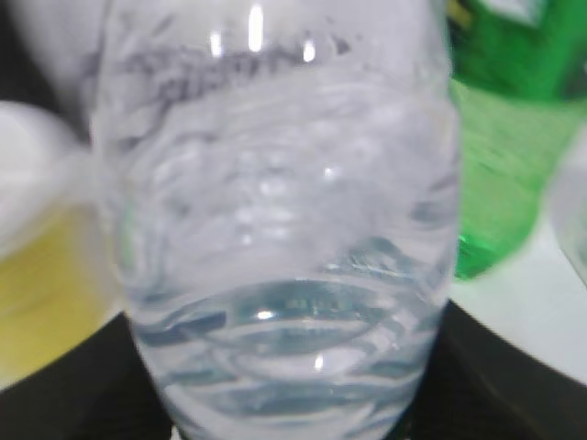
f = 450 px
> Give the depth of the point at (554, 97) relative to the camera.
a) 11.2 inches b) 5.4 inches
b) 5.4 inches
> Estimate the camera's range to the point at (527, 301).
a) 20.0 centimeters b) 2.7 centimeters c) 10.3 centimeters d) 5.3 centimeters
a) 20.0 centimeters
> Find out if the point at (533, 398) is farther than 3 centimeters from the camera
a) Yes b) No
a) Yes
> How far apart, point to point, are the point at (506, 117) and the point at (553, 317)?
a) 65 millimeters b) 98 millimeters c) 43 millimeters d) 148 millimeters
b) 98 millimeters
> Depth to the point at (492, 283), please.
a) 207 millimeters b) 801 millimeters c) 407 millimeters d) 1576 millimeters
a) 207 millimeters
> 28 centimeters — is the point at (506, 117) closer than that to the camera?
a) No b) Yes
b) Yes
